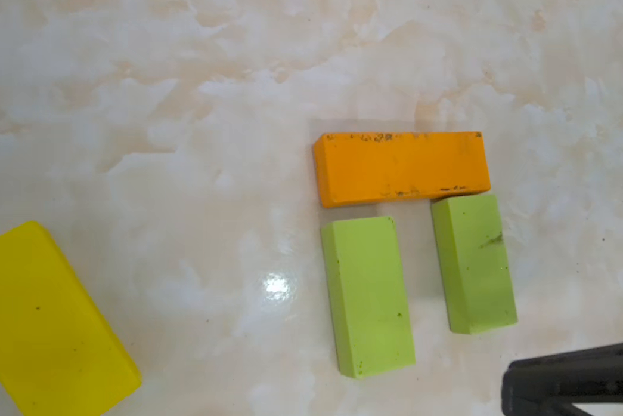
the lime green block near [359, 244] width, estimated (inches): 1.3
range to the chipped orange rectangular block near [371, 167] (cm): 17.3
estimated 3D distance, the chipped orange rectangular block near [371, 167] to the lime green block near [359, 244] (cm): 3.2
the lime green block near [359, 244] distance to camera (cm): 16.6
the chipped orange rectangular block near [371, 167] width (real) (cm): 2.8
